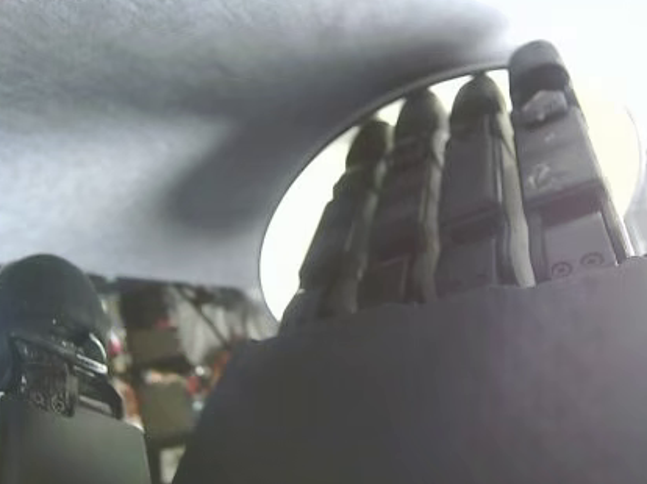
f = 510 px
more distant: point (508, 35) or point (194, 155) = point (194, 155)
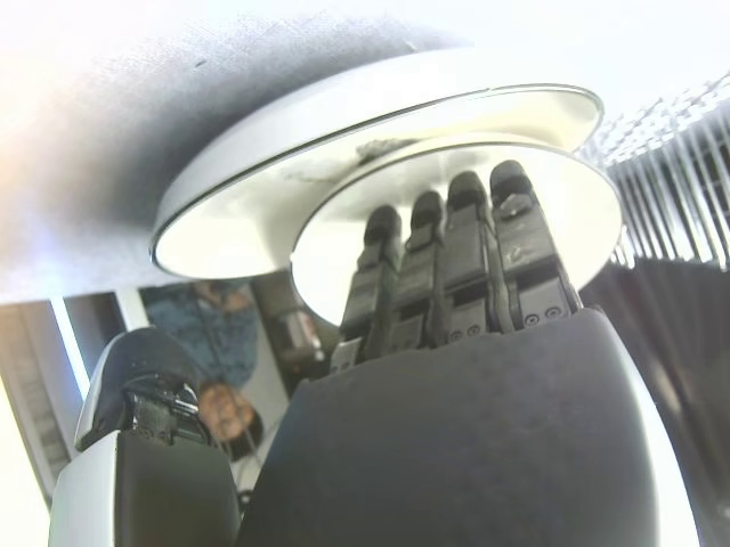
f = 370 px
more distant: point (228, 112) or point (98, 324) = point (98, 324)
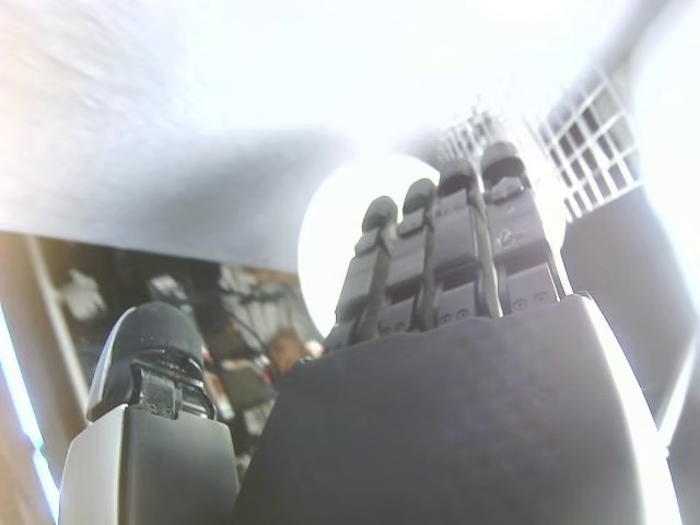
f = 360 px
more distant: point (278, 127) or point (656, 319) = point (656, 319)
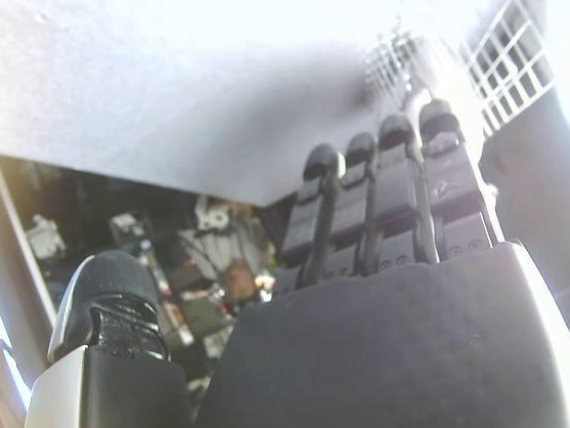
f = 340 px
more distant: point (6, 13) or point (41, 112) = point (41, 112)
